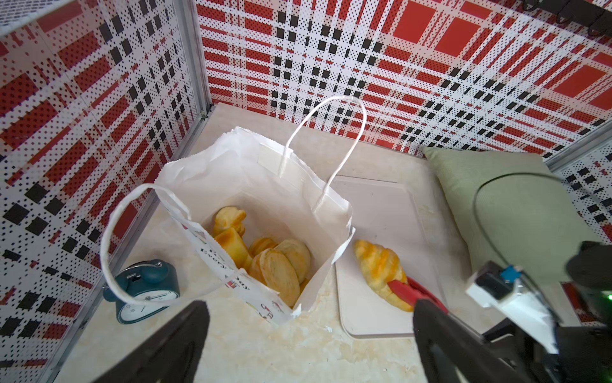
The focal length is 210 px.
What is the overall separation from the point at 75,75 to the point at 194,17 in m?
0.33

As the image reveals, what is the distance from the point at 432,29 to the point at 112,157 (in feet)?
2.42

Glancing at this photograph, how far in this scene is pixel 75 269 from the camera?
0.37m

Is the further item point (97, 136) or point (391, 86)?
point (391, 86)

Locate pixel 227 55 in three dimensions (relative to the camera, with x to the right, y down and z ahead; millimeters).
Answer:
(-230, -349, 599)

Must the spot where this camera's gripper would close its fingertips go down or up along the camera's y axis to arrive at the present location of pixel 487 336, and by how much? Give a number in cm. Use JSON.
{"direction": "down", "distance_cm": 15.7}

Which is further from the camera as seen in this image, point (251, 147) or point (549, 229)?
point (549, 229)

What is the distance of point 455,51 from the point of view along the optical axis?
54.1 centimetres

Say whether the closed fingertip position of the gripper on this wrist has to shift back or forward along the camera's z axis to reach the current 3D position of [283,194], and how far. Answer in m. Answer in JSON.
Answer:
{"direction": "forward", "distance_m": 0.269}

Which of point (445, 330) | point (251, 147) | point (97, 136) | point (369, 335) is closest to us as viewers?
point (445, 330)

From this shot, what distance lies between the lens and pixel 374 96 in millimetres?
664

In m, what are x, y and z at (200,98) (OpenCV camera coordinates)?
(-0.341, -0.264, 0.669)

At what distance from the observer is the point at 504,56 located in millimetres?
535

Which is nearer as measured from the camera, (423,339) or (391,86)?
(423,339)

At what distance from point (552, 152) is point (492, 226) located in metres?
0.48

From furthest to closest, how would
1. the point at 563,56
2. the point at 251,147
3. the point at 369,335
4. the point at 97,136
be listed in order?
the point at 563,56 → the point at 369,335 → the point at 97,136 → the point at 251,147

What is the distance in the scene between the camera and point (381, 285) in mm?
366

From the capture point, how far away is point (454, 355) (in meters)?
0.07

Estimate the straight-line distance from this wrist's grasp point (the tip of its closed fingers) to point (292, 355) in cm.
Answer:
38.1

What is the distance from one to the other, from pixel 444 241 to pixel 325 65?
0.57 metres

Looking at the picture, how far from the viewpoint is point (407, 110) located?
69.1 centimetres

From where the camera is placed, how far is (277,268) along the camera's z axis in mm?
344

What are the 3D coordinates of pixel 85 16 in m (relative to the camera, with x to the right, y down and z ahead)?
(-0.319, -0.231, 0.306)

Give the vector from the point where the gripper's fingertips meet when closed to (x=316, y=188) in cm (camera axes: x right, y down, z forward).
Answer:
(1.0, -5.2, 19.8)

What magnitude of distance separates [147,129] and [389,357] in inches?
27.08

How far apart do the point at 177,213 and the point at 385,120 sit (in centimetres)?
68.4

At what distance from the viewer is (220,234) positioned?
14.41 inches
